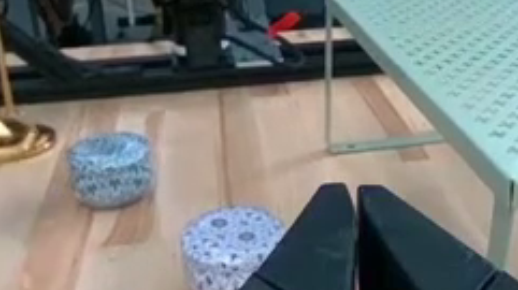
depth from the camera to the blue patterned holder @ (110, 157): 51.1 centimetres
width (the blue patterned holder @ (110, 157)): 5.7 centimetres
